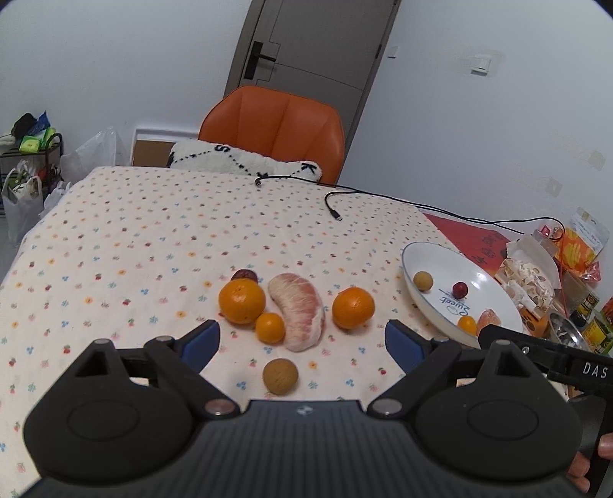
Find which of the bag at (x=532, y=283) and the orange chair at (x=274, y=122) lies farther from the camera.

orange chair

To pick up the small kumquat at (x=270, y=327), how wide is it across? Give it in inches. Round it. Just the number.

1

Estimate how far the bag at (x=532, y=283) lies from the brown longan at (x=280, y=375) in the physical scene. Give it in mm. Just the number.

509

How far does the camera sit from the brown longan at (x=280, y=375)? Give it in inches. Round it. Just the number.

7

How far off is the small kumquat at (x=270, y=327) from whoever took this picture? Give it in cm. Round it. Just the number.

22

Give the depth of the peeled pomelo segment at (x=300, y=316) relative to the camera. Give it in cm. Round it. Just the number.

24

